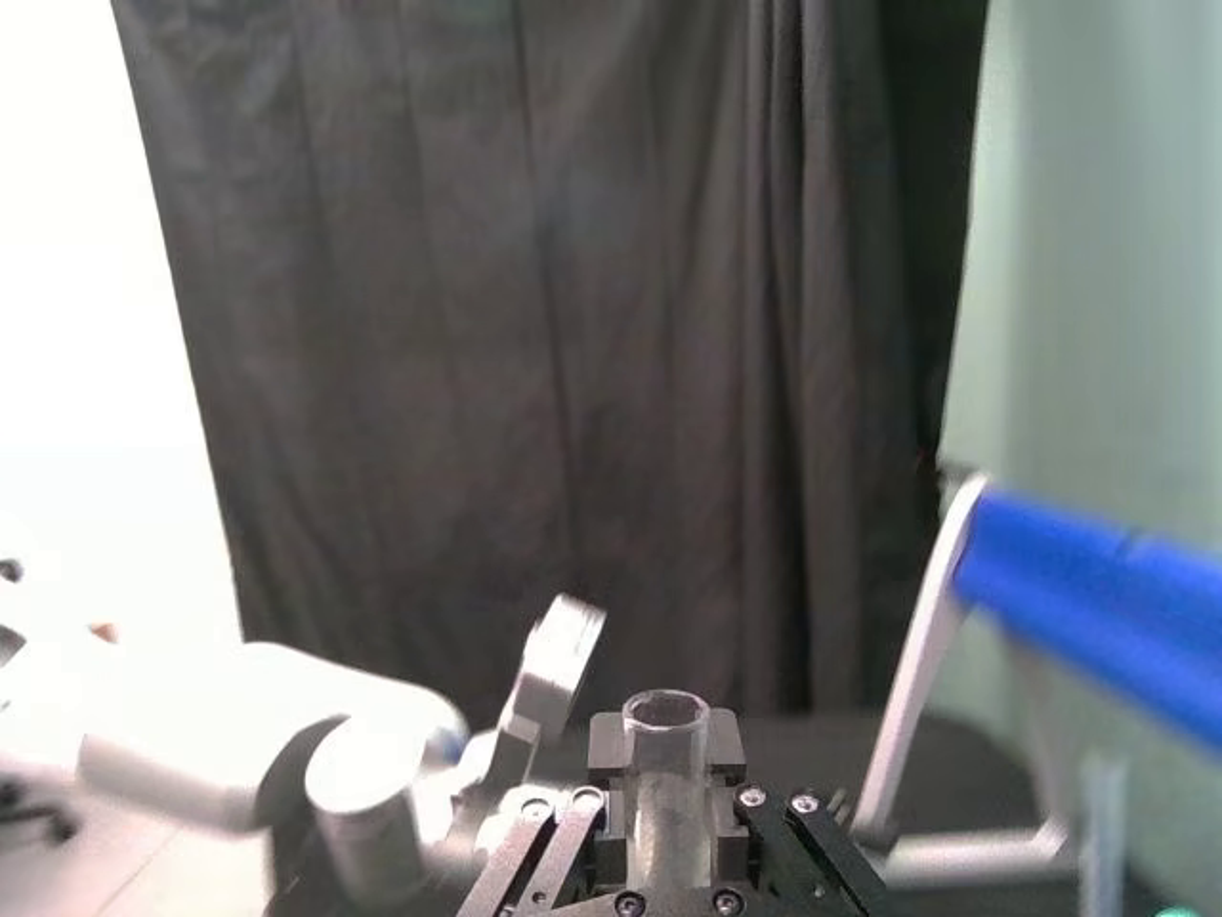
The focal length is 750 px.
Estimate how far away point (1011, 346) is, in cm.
110.8
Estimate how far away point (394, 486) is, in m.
1.27
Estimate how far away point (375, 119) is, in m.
1.19
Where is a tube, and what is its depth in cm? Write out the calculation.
Location: (680, 826)
Edges: (624, 790), (704, 788)
Size in pixels = √((704 − 624)² + (790 − 788)²) = 80 px
True size ≈ 1.6 cm
Distance from the camera = focal length × true size ÷ size in pixels = 750 × 1.6 ÷ 80 = 15.0 cm
